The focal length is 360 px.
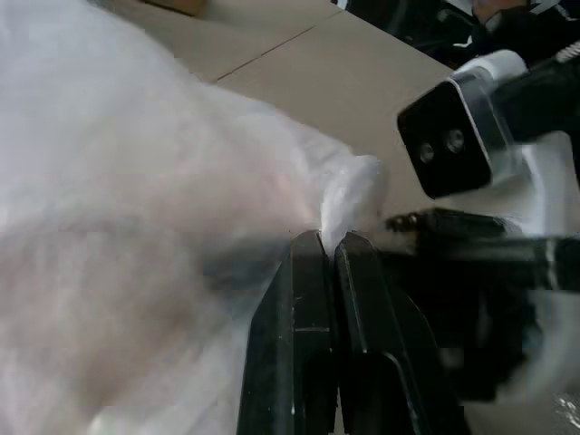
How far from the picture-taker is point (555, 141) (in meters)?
0.10

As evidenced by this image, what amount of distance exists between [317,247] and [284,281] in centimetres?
1.4

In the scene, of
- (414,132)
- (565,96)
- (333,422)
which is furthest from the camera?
(414,132)

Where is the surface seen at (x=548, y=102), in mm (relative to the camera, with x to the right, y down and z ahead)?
(66, -30, 92)

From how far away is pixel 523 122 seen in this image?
9.9 cm

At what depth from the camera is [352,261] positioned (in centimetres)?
7.4

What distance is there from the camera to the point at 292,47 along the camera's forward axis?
16.11 inches

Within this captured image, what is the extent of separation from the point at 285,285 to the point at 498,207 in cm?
8.7

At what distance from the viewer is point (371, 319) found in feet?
0.20

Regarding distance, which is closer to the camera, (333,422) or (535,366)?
(333,422)

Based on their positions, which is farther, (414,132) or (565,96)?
(414,132)

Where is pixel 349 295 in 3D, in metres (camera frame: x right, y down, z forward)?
(0.011, 0.014, 0.067)

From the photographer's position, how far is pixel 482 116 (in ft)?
0.35

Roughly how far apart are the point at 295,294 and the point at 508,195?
0.09 metres

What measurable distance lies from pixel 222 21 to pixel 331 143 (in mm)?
356

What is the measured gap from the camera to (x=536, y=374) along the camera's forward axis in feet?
0.33

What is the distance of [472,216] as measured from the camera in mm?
111

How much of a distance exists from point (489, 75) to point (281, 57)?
0.32 m

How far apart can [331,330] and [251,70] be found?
13.25 inches

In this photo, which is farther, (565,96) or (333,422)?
(565,96)

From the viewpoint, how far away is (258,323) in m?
0.07

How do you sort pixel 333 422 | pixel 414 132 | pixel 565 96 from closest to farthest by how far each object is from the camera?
pixel 333 422
pixel 565 96
pixel 414 132

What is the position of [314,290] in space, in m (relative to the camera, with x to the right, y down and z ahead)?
(0.004, 0.013, 0.068)
